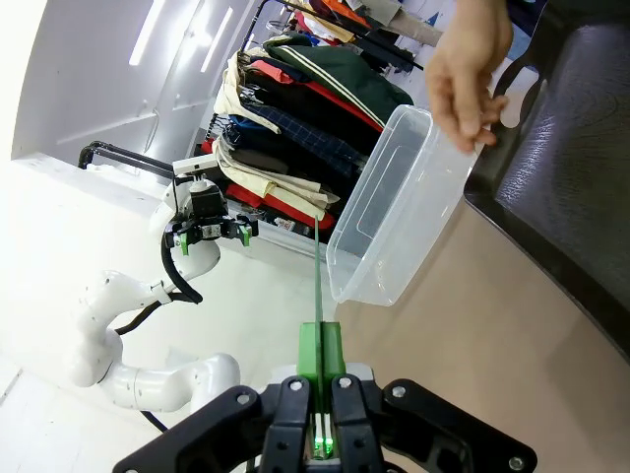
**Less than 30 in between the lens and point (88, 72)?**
No.

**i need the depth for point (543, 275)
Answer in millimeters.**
About 309 mm.

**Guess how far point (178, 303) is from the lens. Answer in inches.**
About 74 in.

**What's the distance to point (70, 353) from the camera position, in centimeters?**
About 65 cm.

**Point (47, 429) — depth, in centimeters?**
About 195 cm.

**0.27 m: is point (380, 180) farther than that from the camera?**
Yes.

